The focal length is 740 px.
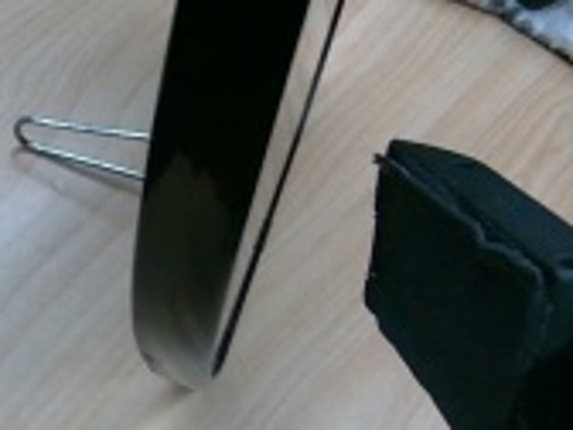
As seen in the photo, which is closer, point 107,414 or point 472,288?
point 472,288

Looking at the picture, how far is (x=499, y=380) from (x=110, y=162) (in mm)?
172

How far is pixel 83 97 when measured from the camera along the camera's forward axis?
249 millimetres

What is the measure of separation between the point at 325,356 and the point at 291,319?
0.048ft

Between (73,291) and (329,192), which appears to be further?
(329,192)

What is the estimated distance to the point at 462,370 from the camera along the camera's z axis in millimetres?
94

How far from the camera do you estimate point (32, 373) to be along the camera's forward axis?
0.185m

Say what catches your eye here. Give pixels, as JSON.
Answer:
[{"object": "wire stand", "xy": [104, 165]}]

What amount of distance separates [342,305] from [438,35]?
0.160m

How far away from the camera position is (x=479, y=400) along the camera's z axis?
9.1 centimetres

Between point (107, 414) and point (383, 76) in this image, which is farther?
point (383, 76)

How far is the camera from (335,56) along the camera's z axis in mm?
313

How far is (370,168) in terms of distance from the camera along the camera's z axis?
28.0 centimetres

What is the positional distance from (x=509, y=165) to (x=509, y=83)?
52 mm

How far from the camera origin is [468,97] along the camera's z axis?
327mm

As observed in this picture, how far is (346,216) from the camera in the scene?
0.261 m

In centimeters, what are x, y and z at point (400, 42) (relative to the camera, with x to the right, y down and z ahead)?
(4.7, -7.4, 33.4)

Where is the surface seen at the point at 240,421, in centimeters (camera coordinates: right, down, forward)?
(-1.3, 5.6, 20.1)
